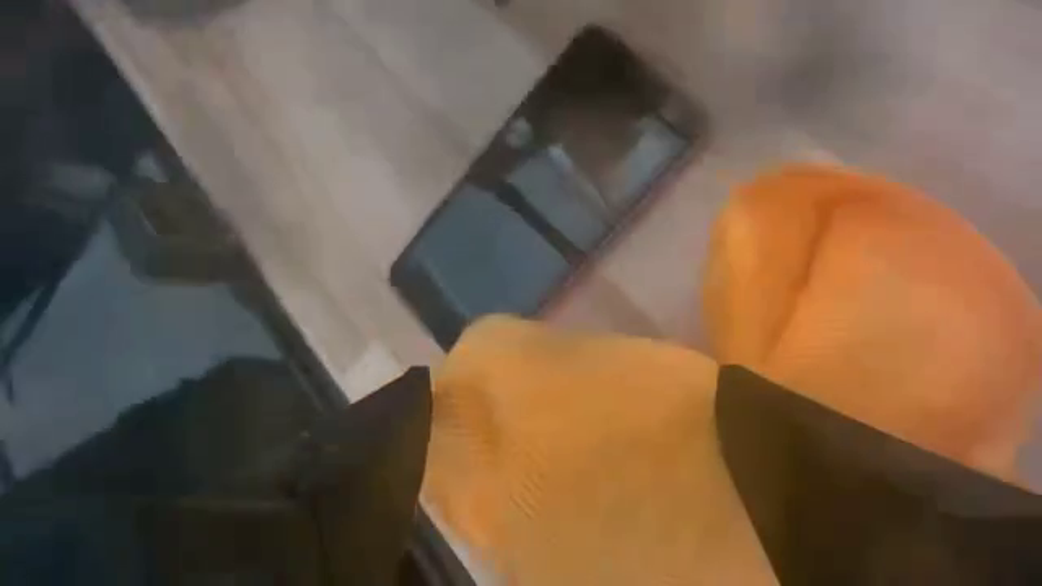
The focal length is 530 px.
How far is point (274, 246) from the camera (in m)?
0.31
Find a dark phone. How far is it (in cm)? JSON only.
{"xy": [603, 131], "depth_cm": 22.8}
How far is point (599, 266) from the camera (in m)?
0.23
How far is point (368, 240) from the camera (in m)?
0.28
